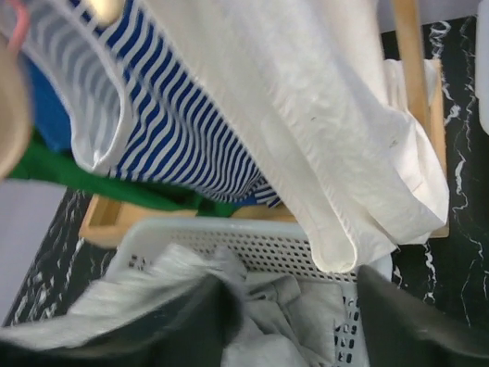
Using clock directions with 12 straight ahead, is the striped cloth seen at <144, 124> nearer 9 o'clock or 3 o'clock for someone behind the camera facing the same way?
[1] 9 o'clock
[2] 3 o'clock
[1]
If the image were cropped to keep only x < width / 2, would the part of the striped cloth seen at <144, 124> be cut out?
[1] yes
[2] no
[2]
